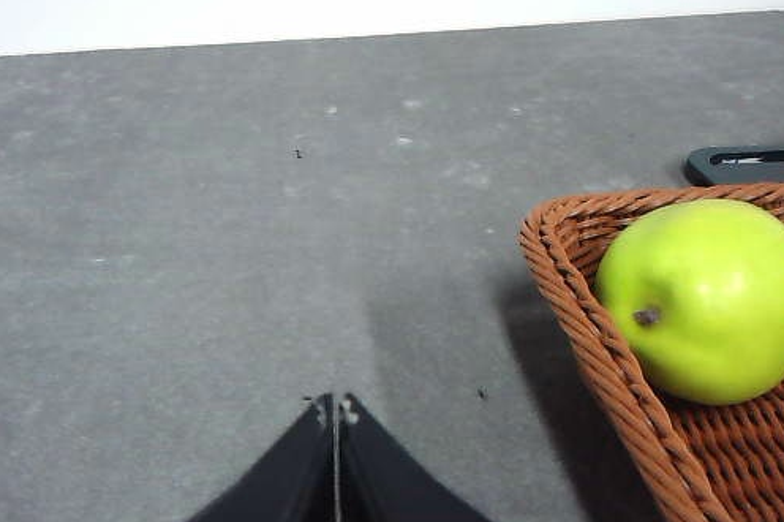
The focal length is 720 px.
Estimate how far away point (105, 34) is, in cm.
68.9
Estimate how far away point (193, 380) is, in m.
0.309
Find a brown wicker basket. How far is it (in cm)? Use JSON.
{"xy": [601, 334], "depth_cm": 22.7}
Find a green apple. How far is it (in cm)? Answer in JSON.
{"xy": [713, 301], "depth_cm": 23.0}
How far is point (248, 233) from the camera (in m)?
0.408
